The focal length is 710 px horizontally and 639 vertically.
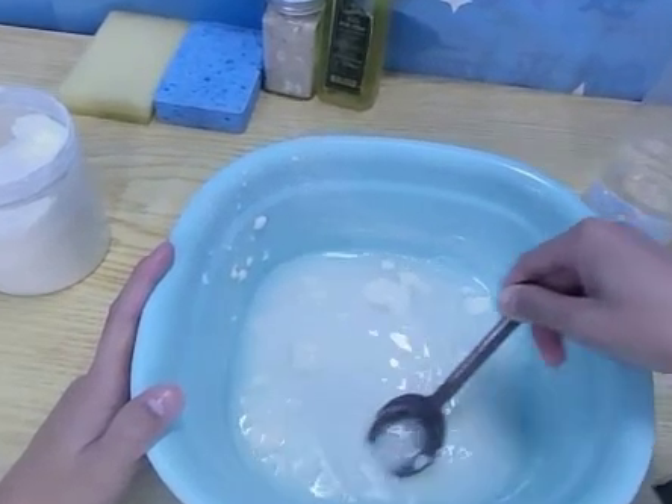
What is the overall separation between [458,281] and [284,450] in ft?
0.51

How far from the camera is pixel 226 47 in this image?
561 mm

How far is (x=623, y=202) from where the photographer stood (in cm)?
51.1

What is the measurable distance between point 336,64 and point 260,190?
169mm

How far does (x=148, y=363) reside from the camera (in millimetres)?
338

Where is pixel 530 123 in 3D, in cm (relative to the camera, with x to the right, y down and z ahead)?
(16.0, -11.6, 56.9)

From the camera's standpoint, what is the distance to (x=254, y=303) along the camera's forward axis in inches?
17.52

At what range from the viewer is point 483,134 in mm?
555

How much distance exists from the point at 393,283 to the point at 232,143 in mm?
175

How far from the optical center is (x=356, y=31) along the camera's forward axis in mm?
491

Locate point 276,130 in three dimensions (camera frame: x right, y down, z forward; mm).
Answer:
(-46, -103, 541)

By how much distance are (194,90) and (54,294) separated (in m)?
0.19

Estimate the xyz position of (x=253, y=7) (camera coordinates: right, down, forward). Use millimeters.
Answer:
(-66, -212, 540)

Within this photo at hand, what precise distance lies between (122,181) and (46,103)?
0.12 metres

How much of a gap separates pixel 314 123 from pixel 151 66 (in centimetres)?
13.7

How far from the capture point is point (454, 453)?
40.0 centimetres

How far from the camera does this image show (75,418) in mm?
337

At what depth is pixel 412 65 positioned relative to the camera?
22.79 inches
